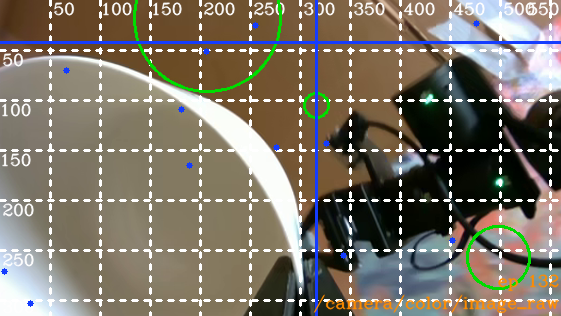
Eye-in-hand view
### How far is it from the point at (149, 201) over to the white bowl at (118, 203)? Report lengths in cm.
1.2 centimetres.

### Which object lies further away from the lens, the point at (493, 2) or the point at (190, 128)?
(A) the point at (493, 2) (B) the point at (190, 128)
(A) the point at (493, 2)

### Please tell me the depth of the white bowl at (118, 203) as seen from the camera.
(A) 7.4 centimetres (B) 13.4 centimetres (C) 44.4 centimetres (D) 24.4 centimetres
(B) 13.4 centimetres

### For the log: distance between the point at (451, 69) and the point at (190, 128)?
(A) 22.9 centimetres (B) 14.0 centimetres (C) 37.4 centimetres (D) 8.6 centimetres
(A) 22.9 centimetres

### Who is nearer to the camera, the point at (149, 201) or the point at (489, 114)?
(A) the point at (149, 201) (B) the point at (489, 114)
(A) the point at (149, 201)

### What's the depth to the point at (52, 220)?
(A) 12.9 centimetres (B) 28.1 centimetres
(A) 12.9 centimetres

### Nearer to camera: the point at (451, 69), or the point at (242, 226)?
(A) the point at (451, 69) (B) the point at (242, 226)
(B) the point at (242, 226)

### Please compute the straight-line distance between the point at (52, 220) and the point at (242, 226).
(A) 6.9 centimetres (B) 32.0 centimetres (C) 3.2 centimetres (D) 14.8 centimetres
(A) 6.9 centimetres

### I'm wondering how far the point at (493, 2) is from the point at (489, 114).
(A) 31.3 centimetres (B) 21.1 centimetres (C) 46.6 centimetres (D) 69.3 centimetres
(C) 46.6 centimetres

